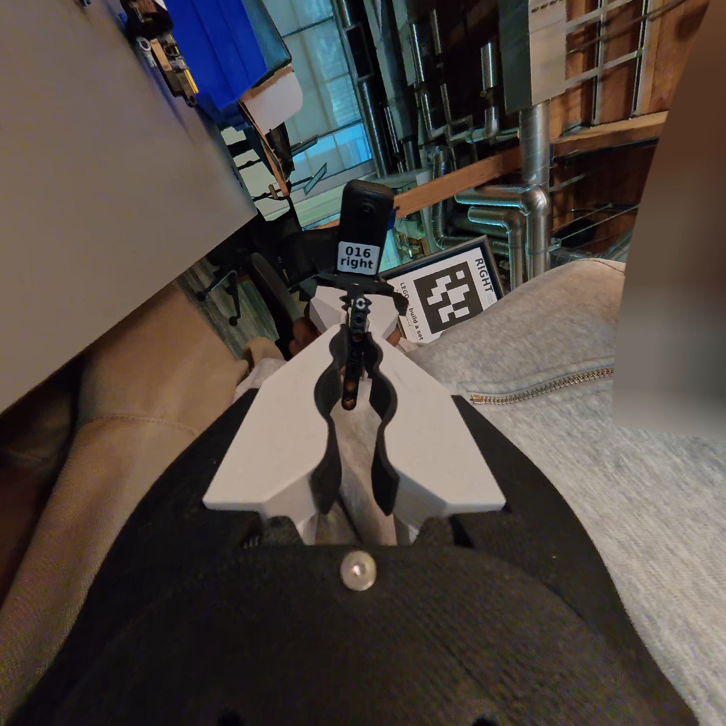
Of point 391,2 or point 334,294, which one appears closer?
point 334,294

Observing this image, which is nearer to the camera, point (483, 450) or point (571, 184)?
point (483, 450)

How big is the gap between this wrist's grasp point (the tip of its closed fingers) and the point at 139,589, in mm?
120

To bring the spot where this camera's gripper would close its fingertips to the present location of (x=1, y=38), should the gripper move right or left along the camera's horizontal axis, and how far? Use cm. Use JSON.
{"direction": "left", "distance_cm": 11.4}

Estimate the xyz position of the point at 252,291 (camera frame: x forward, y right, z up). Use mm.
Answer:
(3300, -1198, 772)

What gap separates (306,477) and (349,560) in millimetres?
21

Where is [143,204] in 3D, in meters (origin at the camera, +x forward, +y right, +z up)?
(0.143, -0.103, 0.075)

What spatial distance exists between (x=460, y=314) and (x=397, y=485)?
79.5cm

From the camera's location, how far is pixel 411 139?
4531 millimetres

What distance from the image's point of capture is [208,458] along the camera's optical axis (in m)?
0.074

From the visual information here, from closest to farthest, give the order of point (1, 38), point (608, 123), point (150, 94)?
point (1, 38) < point (150, 94) < point (608, 123)

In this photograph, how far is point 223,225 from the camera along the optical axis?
11.02 inches

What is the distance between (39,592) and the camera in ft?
0.260

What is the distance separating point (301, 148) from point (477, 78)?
196.8 cm

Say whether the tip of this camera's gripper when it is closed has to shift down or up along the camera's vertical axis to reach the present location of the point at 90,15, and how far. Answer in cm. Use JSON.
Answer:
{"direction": "up", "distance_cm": 18.5}

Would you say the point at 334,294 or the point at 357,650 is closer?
the point at 357,650

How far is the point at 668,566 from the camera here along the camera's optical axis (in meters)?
0.127

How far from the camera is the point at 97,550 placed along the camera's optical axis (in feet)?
0.312

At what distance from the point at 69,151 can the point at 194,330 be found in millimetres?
139

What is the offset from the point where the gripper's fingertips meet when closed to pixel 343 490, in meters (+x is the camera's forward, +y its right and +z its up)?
(0.013, -0.011, -0.084)

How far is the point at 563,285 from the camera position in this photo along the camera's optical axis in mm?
266

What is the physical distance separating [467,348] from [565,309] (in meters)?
0.082

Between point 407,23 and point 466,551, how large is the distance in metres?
5.188

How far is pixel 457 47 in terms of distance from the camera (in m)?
3.265

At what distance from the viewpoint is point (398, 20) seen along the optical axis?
3587 mm

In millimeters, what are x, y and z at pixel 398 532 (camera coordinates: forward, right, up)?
(153, 18, -85)

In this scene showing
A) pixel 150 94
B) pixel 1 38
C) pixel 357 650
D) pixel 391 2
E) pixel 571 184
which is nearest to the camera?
pixel 357 650
